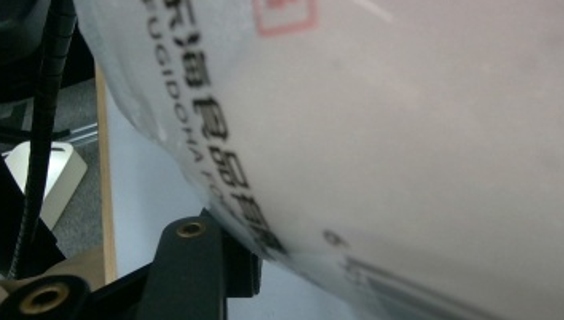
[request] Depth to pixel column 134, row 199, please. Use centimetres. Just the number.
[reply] 17
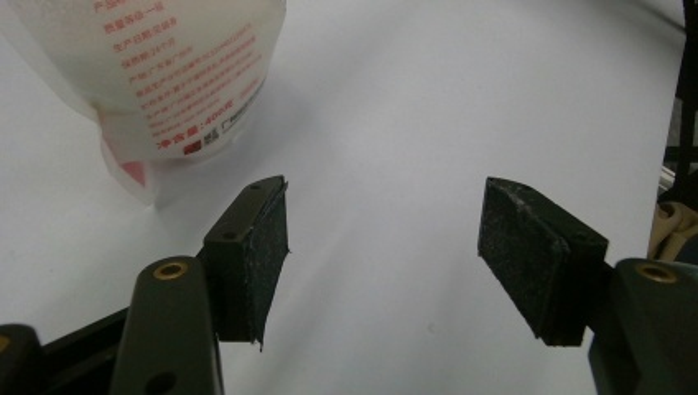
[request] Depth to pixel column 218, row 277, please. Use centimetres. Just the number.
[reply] 7
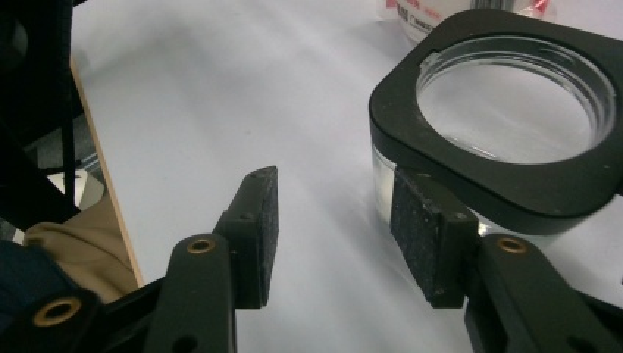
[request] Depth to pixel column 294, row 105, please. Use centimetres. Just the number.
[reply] 23
